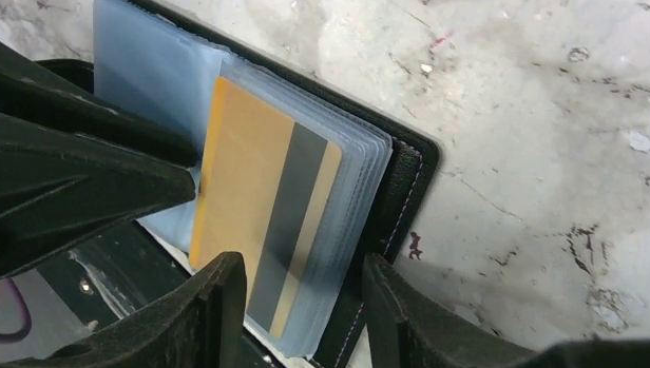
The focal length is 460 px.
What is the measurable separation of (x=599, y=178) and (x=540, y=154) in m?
0.014

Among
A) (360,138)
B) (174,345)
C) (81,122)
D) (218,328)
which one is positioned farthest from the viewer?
(81,122)

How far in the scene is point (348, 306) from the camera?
0.528 feet

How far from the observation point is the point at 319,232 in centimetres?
14.6

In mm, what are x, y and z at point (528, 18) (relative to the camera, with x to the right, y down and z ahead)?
(47, -38, 107)

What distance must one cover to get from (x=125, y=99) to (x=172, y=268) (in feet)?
0.288

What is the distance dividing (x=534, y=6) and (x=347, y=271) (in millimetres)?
95

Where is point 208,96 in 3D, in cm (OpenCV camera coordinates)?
(-4.2, -3.1, 16.6)

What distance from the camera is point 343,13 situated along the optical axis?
13.4cm

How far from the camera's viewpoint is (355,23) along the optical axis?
132 mm

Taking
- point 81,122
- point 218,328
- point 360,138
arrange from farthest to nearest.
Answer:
point 81,122
point 360,138
point 218,328

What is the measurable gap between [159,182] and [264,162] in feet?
0.129

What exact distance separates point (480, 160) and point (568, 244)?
30mm

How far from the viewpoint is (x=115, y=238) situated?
25.7cm

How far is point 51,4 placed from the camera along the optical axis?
0.737 ft

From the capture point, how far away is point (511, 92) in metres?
0.113

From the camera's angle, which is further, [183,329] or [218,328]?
[218,328]

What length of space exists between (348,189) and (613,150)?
6.7 cm

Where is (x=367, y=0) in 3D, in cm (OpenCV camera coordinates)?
(1.2, -5.1, 12.9)

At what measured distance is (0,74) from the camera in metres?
0.145

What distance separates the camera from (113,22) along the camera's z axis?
183 millimetres

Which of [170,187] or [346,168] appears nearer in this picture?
[346,168]

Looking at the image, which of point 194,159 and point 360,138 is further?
point 194,159
